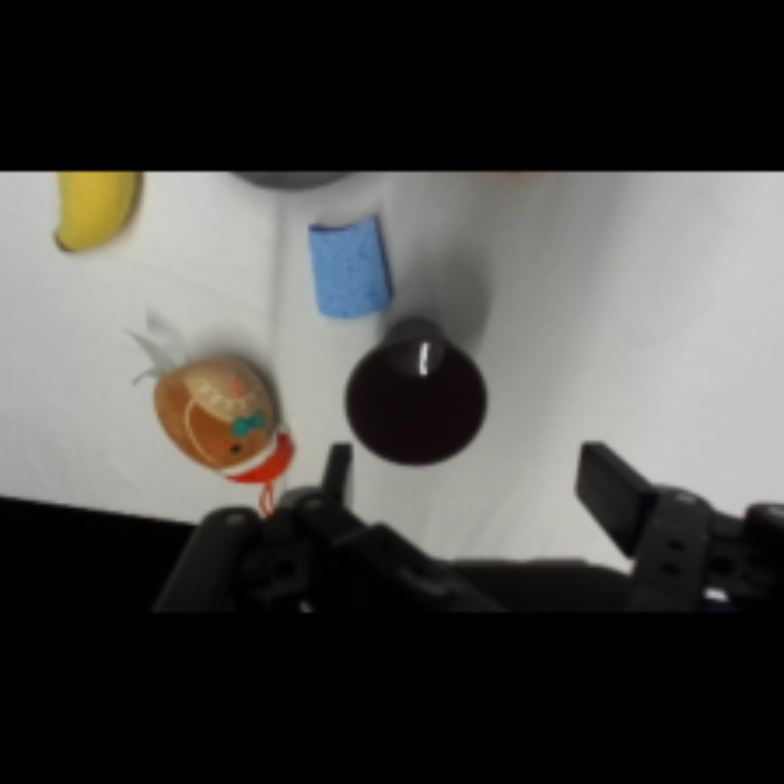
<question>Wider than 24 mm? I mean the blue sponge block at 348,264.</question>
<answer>Yes</answer>
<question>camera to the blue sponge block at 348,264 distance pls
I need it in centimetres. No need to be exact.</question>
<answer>Roughly 34 cm.</answer>
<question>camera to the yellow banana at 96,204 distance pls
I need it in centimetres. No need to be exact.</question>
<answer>About 33 cm from the camera.</answer>
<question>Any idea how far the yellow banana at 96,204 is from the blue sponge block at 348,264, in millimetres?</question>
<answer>It's about 203 mm.</answer>
